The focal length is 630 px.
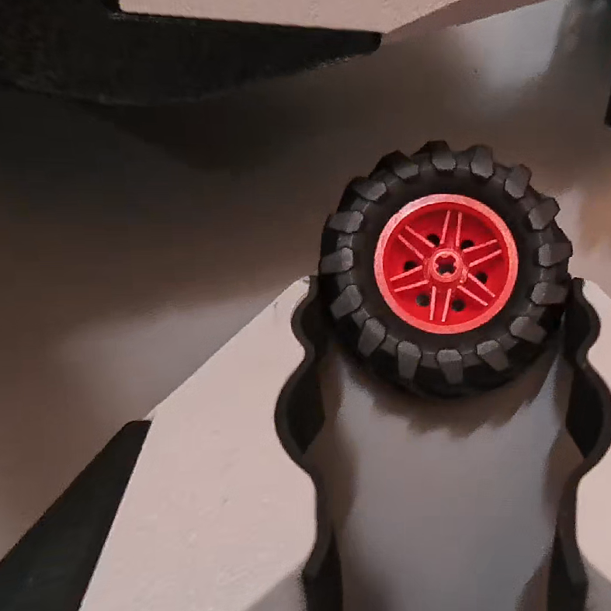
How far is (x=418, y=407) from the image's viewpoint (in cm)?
14.8

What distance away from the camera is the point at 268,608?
0.222 feet

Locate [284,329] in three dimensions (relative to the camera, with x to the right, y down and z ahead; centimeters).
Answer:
(-0.2, 0.5, 11.4)

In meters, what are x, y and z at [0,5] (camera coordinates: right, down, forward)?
(-0.041, -0.043, 0.106)

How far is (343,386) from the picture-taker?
153 millimetres

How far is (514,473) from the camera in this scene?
14.0cm

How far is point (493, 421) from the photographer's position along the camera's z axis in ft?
0.471

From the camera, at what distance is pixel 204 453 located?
89mm

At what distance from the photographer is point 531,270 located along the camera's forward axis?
124 millimetres

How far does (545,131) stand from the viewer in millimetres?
155

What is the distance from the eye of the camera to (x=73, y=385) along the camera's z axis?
0.166m
